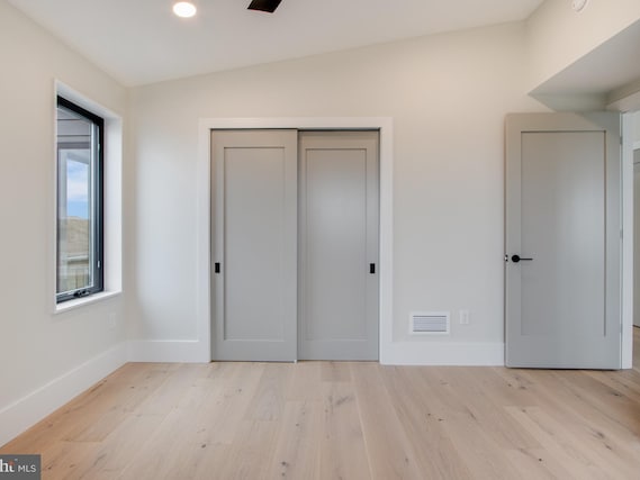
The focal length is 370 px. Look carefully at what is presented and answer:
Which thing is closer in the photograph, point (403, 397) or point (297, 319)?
point (403, 397)

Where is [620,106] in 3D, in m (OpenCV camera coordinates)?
(2.46, -1.10, 3.00)

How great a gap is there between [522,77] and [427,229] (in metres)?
1.54

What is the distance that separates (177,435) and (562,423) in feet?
7.53

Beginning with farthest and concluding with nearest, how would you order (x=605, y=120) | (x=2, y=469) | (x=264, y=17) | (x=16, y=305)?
(x=605, y=120) > (x=264, y=17) > (x=16, y=305) > (x=2, y=469)

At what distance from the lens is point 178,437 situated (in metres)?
2.07

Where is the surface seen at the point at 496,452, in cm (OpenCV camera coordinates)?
(93, 112, 193)

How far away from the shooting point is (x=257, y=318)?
3295 mm

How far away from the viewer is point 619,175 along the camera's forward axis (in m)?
3.04

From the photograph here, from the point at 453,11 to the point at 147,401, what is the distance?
364cm

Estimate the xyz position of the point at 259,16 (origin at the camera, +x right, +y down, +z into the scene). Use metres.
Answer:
(-0.42, -1.54, 2.54)

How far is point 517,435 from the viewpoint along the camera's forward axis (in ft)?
6.88

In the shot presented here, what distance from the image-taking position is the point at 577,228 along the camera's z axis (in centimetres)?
308

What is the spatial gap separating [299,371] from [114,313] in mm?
1633

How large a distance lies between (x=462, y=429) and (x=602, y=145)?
8.51 ft

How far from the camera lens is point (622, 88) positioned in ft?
9.59

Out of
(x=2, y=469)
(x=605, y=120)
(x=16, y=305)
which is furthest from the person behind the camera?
(x=605, y=120)

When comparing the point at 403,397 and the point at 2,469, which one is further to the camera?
the point at 403,397

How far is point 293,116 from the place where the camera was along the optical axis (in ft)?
10.5

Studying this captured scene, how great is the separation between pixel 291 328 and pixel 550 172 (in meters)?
2.58

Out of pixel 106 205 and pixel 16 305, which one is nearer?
pixel 16 305

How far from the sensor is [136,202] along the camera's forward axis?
3.25 metres

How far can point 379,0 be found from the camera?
8.45 feet
